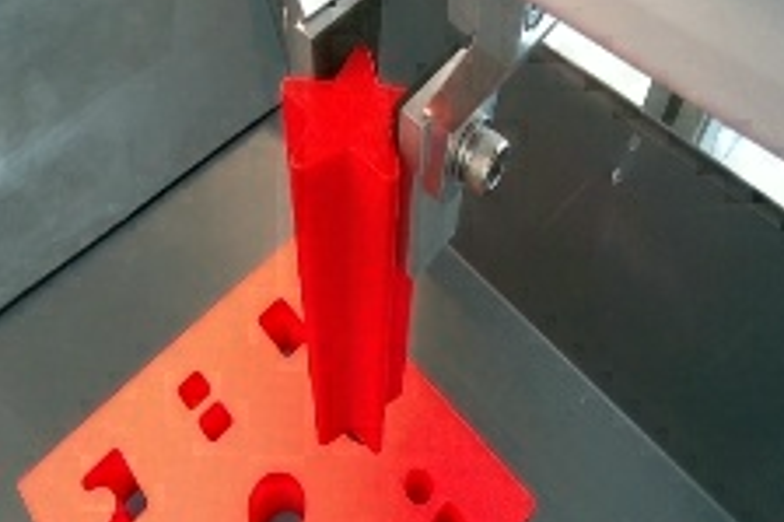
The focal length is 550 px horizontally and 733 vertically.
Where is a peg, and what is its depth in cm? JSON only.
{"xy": [351, 253], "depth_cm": 13.7}
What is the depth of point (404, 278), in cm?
14.4
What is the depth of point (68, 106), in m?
0.456
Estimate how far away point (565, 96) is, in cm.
33.1
